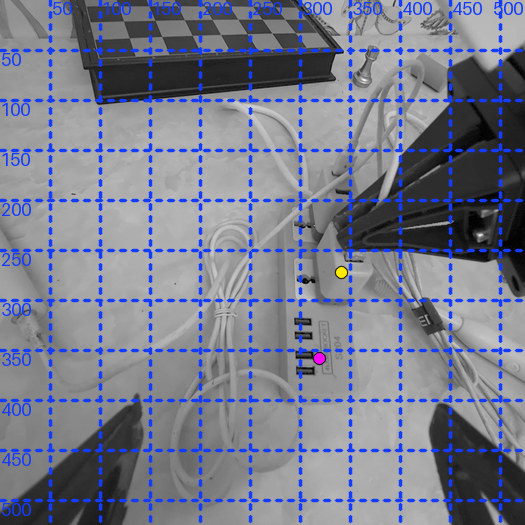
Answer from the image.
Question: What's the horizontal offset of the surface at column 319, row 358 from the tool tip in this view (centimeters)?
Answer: To be in line with the surface at column 319, row 358, the fingertips should slide 2.1 cm to the right.

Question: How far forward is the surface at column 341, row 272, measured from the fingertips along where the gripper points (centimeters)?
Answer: The approach-axis offset between the TCP and the surface at column 341, row 272 is 9.5 cm.

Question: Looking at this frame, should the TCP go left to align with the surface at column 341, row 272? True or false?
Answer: False

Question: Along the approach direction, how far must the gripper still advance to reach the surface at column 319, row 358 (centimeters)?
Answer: The fingertips would draw level with the surface at column 319, row 358 after a forward move of 8.2 cm.

